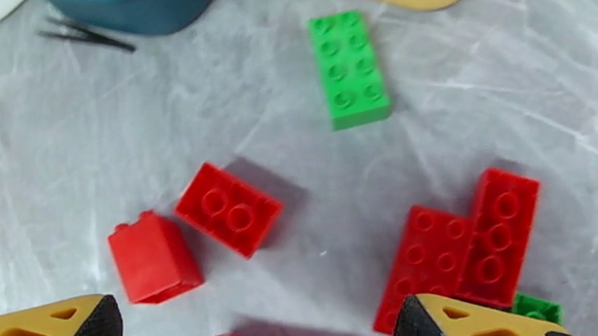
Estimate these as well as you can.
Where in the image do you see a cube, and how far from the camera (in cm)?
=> (155,258), 20.0 cm
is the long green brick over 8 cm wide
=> no
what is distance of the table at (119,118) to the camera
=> ~27.6 cm
